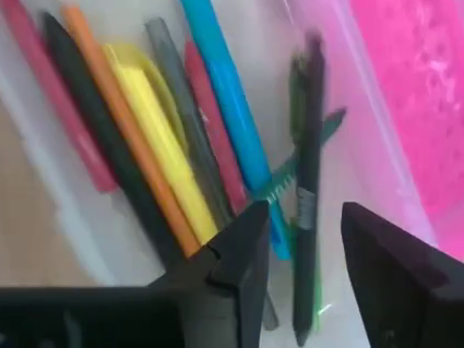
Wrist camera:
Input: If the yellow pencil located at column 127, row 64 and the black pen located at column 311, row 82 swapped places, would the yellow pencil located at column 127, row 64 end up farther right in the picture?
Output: Yes
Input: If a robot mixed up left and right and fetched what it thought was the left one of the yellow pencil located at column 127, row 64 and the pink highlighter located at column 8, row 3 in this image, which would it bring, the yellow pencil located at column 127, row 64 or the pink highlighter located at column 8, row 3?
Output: The yellow pencil
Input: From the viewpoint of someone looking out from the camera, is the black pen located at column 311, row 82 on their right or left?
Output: Right
